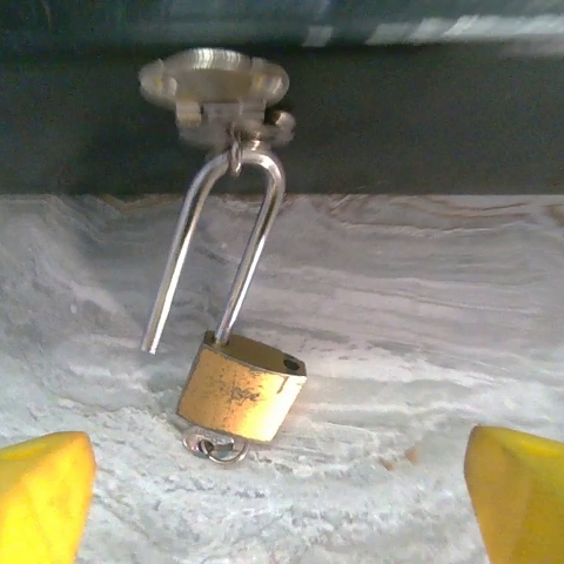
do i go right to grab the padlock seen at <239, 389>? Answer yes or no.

No.

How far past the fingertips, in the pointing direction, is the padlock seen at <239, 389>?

1.2in.

